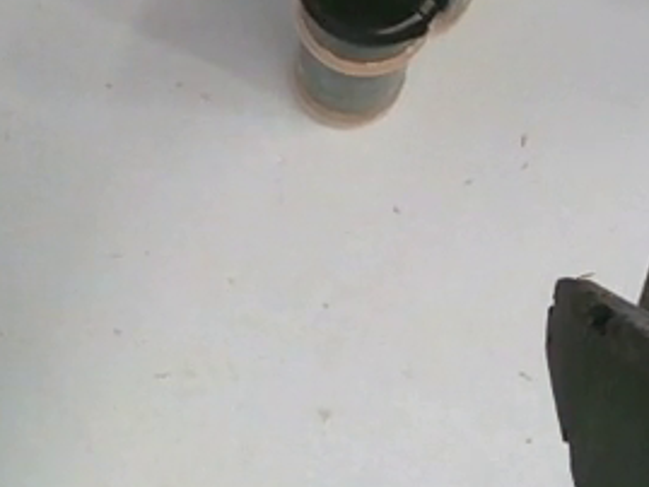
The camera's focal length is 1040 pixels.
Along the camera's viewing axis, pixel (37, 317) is 0.36 meters out.
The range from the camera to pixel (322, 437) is 0.36 meters.
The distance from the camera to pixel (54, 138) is 0.36 meters.
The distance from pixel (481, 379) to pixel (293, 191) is 0.09 meters.
